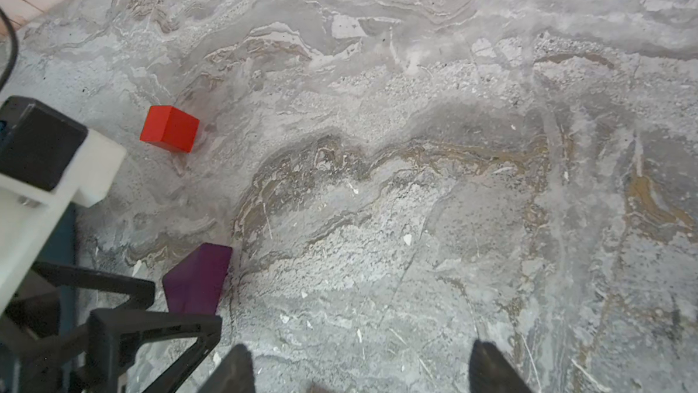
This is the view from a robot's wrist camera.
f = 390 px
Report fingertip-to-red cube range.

0.293 m

